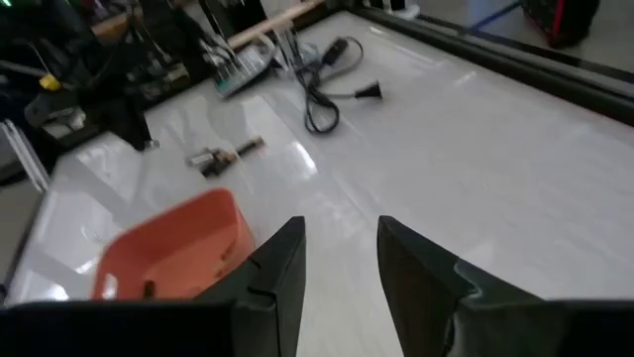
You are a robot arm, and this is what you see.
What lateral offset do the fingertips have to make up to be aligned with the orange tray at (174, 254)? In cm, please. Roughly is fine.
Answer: 17 centimetres to the left
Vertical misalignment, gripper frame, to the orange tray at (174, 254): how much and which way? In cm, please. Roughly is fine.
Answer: 15 centimetres down
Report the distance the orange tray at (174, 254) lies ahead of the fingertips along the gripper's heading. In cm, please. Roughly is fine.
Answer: About 22 centimetres
